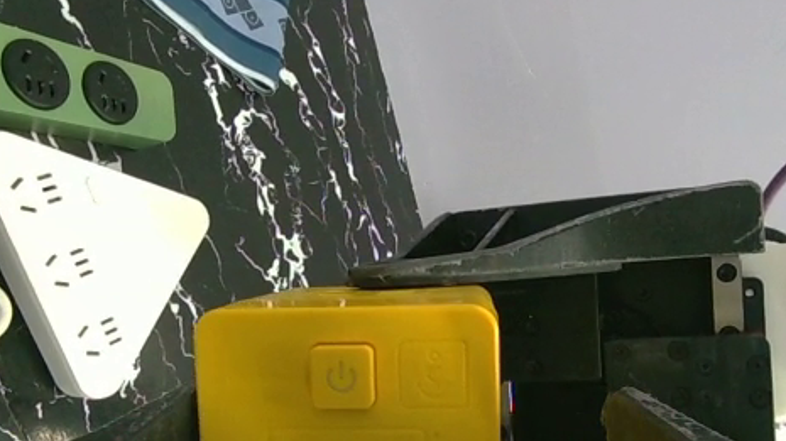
> If someone said the white triangle is to the right of the yellow cube socket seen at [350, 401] in this photo, would they be wrong?
yes
> If the white triangle were pushed sideways toward the image's nearest edge, would it go left or right?
left
> Is it correct to say that the white triangle sits nearer to the camera than the yellow cube socket?
no
